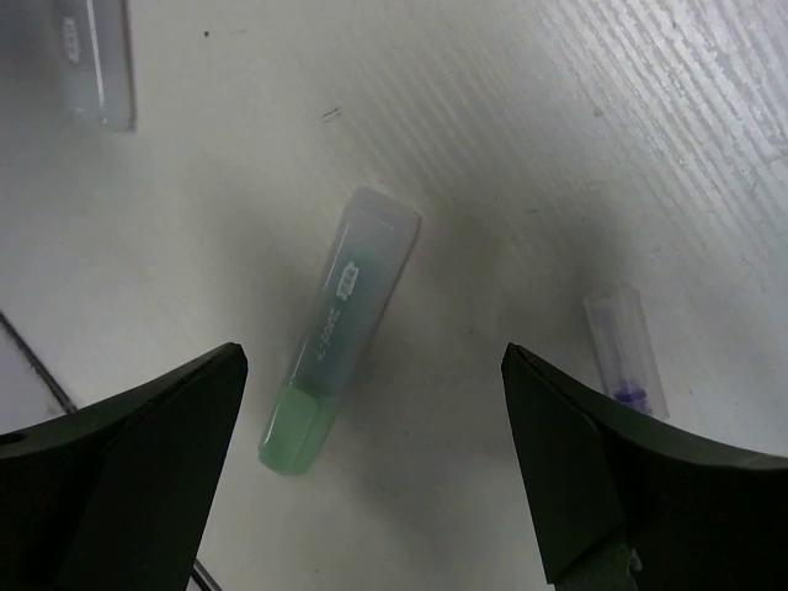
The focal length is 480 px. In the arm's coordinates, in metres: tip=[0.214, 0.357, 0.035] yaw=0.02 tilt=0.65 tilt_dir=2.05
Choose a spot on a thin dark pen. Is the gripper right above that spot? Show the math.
Thin dark pen: at (41, 377)
Spot straight below the gripper: (396, 332)
Gap right in the picture ~ -0.188 m
Gap up in the picture ~ -0.049 m
Picture right, in the arm's axes = (cos(yaw), sin(yaw)) = (cos(0.02), sin(0.02)) = (1.000, 0.020)
Picture up, in the arm's axes = (-sin(yaw), cos(yaw)) = (-0.020, 1.000)
Move = gap right * picture right + gap up * picture up = -0.188 * (1.000, 0.020) + (-0.049) * (-0.020, 1.000) = (-0.187, -0.053) m
Target = tip + move = (0.214, 0.357) + (-0.187, -0.053) = (0.027, 0.304) m
Length of the move = sqrt((-0.187)**2 + (-0.053)**2) = 0.194 m
Lined up (within 0.02 m)? 0.194 >= 0.02, so no
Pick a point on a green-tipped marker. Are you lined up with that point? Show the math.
Green-tipped marker: at (339, 334)
Spot straight below the gripper: (396, 332)
Gap right in the picture ~ -0.016 m
Gap up in the picture ~ 0.002 m
Picture right, in the arm's axes = (cos(yaw), sin(yaw)) = (cos(0.02), sin(0.02)) = (1.000, 0.020)
Picture up, in the arm's axes = (-sin(yaw), cos(yaw)) = (-0.020, 1.000)
Move = gap right * picture right + gap up * picture up = -0.016 * (1.000, 0.020) + 0.002 * (-0.020, 1.000) = (-0.016, 0.002) m
Target = tip + move = (0.214, 0.357) + (-0.016, 0.002) = (0.198, 0.359) m
Length of the move = sqrt((-0.016)**2 + 0.002**2) = 0.016 m
Lined up (within 0.02 m)? 0.016 < 0.02, so yes
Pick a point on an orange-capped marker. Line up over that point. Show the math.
Orange-capped marker: at (92, 63)
Spot straight below the gripper: (396, 332)
Gap right in the picture ~ -0.102 m
Gap up in the picture ~ 0.088 m
Picture right, in the arm's axes = (cos(yaw), sin(yaw)) = (cos(0.02), sin(0.02)) = (1.000, 0.020)
Picture up, in the arm's axes = (-sin(yaw), cos(yaw)) = (-0.020, 1.000)
Move = gap right * picture right + gap up * picture up = -0.102 * (1.000, 0.020) + 0.088 * (-0.020, 1.000) = (-0.104, 0.086) m
Target = tip + move = (0.214, 0.357) + (-0.104, 0.086) = (0.110, 0.443) m
Length of the move = sqrt((-0.104)**2 + 0.086**2) = 0.135 m
Lined up before moving (within 0.02 m)? 0.135 >= 0.02, so no
